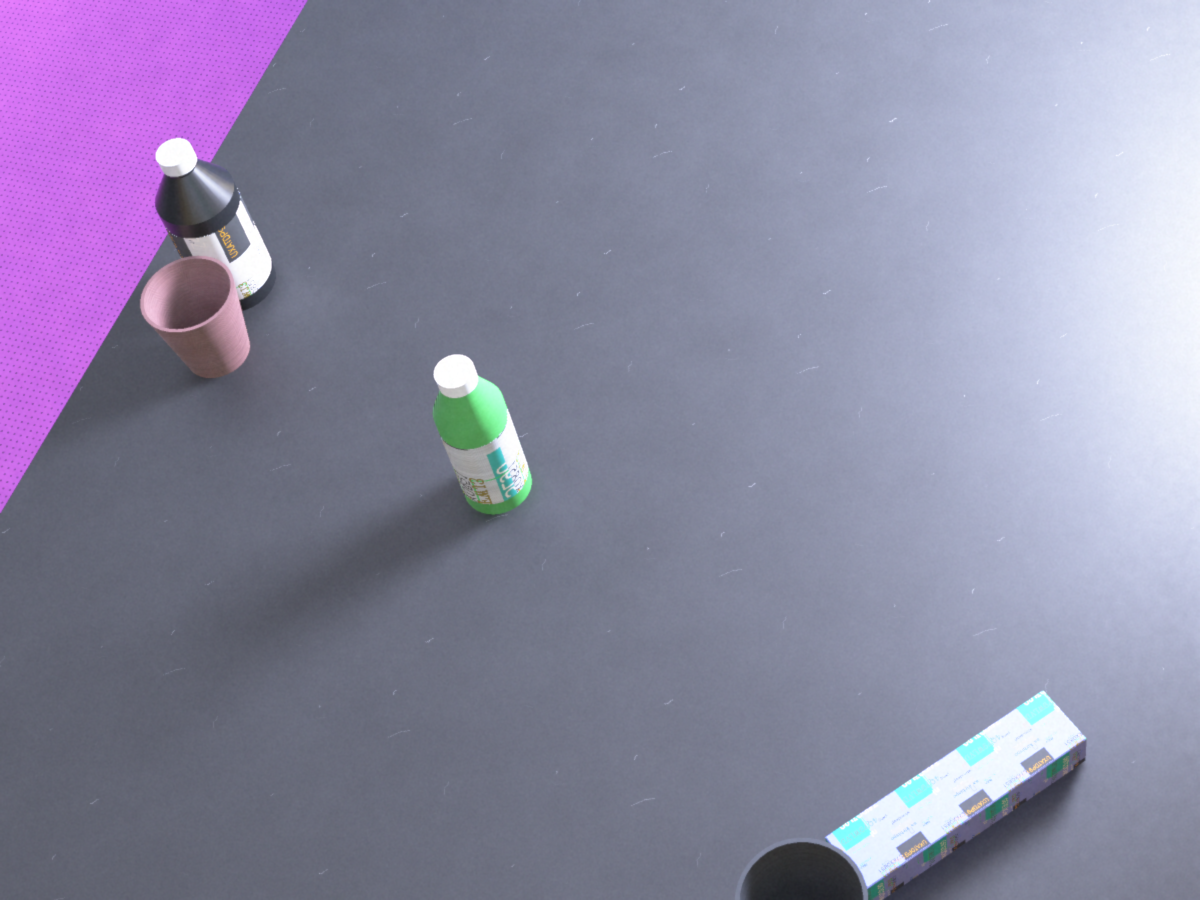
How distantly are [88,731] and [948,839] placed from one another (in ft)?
2.160

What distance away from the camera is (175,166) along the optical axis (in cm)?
166.6

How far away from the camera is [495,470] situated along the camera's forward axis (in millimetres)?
1576

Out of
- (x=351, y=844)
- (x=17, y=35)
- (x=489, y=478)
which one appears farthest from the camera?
(x=17, y=35)

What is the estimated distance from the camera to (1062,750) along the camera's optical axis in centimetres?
139.1

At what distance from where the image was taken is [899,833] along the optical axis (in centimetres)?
137.7

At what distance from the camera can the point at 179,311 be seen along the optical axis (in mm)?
1753

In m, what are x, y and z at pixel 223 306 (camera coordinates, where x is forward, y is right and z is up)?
(1.688, -0.310, 0.118)

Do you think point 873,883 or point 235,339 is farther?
point 235,339

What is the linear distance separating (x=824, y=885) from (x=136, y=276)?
1648mm

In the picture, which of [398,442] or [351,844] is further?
[398,442]

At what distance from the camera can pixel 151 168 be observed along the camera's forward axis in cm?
282.0

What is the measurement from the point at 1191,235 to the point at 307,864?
0.857m

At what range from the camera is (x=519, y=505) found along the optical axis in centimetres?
162.4

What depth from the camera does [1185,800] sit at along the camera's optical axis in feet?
4.569

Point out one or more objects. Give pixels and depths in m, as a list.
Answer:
- cup (192, 304): 1.758 m
- bottle (212, 219): 1.698 m

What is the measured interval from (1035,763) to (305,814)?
0.526 m

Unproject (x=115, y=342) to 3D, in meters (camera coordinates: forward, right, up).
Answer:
(1.795, -0.425, 0.094)
